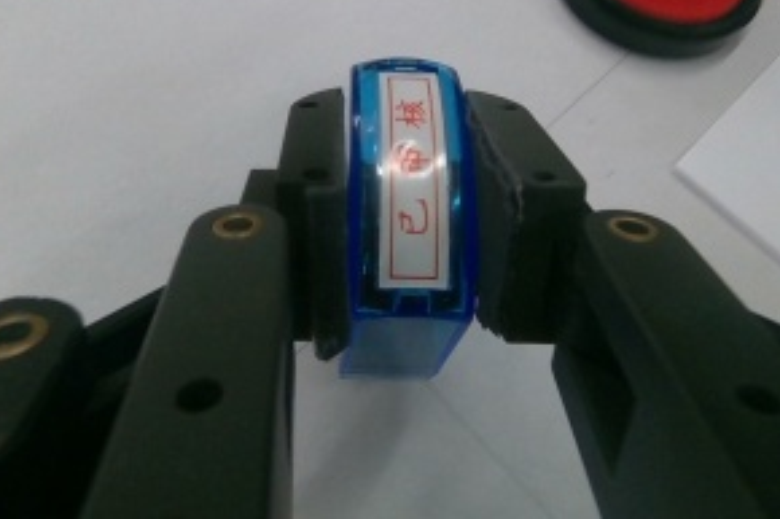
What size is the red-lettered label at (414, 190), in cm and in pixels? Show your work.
Real size: about 3.9 cm
Opposite edges: (414, 73), (414, 286)
Size in pixels = 286 - 73 = 213 px
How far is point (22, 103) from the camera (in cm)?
17.1
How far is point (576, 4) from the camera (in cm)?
19.5
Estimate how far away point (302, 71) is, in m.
0.18
